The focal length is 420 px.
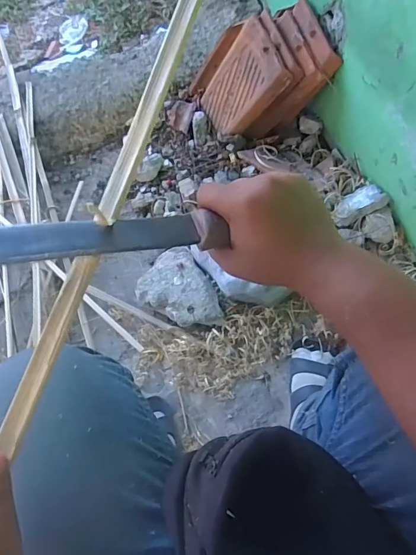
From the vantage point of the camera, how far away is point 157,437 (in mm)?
433

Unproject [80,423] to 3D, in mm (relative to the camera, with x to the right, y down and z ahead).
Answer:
(-117, 133, 381)

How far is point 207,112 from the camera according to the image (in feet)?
3.450

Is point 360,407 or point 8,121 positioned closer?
point 360,407

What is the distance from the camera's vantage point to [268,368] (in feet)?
2.684

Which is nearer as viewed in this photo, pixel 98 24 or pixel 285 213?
pixel 285 213

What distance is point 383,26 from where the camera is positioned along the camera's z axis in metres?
0.703

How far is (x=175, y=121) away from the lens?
1072 mm

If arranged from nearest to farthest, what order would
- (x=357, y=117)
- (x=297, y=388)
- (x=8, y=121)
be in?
1. (x=297, y=388)
2. (x=357, y=117)
3. (x=8, y=121)

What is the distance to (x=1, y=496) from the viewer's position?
0.286 m

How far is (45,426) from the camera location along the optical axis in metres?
0.369

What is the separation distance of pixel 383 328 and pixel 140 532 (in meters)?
0.271

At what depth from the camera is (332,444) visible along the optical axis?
0.411 m

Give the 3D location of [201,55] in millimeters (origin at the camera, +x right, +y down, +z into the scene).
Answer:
(-18, -582, 1094)

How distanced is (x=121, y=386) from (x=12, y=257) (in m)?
0.205

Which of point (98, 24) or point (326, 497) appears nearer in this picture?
point (326, 497)

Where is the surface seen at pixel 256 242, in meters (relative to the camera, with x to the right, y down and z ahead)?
(0.039, -0.028, 0.333)

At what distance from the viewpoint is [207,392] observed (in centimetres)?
80.5

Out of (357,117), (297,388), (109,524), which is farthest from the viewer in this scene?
(357,117)

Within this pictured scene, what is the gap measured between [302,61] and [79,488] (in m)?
0.863

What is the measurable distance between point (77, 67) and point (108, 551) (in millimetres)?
1151

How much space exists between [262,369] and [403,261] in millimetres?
360

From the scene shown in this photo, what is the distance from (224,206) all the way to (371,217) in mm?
617
